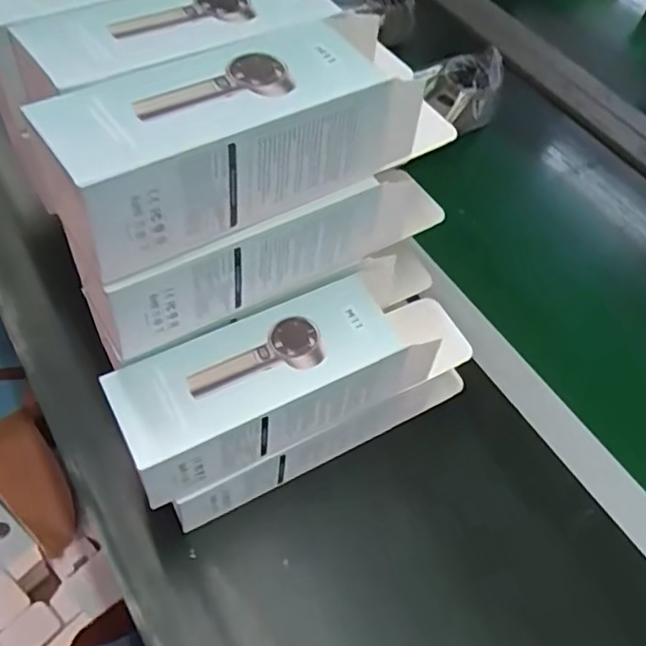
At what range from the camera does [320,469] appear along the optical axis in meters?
0.427

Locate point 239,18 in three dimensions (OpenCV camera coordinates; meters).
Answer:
(-0.043, -0.156, 0.311)

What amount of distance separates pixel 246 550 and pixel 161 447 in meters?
0.128

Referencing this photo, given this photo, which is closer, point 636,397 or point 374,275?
point 374,275

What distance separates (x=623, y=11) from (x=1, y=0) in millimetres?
1559

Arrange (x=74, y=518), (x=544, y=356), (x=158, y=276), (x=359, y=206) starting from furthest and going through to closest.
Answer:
(x=74, y=518), (x=544, y=356), (x=359, y=206), (x=158, y=276)

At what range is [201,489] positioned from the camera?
34.9cm

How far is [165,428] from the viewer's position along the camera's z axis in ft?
1.006

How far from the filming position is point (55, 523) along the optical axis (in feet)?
3.326

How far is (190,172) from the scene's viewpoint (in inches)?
9.99

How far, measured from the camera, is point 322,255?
0.357m

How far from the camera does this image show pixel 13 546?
1.006 m

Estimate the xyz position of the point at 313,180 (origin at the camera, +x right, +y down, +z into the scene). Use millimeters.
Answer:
(-5, -74, 318)

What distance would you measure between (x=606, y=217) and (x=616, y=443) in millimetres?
232

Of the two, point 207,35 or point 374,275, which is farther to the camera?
point 374,275

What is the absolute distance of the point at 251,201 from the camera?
0.301 metres

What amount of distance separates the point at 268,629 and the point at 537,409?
0.767 feet

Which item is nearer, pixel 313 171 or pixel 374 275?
pixel 313 171

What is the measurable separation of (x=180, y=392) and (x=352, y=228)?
0.135 m

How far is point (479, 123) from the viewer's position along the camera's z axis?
652 mm

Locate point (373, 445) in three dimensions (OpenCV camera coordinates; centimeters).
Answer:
(3.7, 8.8, 44.1)

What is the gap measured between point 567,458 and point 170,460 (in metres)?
0.277

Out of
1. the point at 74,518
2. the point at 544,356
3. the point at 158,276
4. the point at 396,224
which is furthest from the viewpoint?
the point at 74,518
